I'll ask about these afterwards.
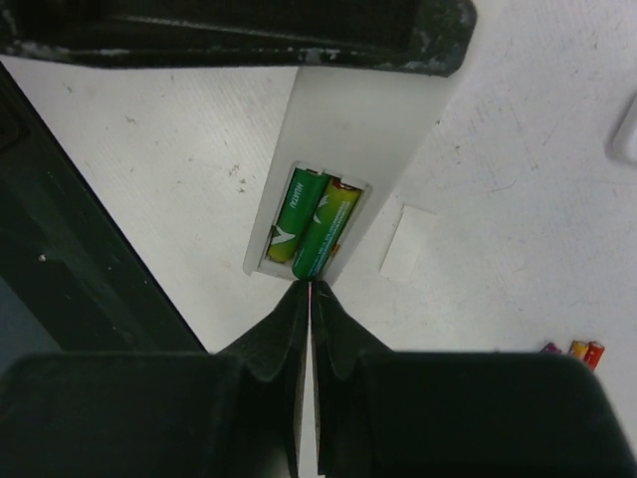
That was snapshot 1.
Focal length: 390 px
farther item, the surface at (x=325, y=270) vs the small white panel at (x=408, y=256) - The small white panel at (x=408, y=256)
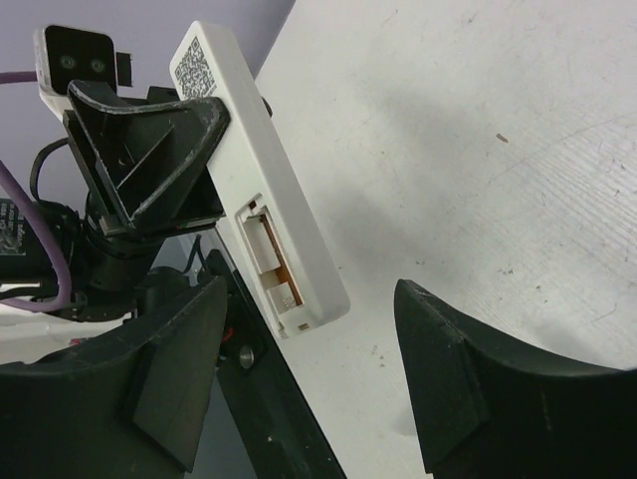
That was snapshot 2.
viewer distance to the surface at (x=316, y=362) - 45.1 cm
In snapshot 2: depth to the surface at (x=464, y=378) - 8.2 cm
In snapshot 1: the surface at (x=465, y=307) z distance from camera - 32.1 cm
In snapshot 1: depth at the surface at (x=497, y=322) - 32.2 cm
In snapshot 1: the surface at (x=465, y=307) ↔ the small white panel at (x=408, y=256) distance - 6.5 cm
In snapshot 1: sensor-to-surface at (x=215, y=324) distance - 35.7 cm
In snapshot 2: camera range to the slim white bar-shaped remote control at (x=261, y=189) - 16.4 cm
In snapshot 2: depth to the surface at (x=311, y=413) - 44.8 cm
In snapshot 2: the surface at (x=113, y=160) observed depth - 21.3 cm
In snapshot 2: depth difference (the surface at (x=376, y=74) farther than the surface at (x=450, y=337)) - 34.8 cm
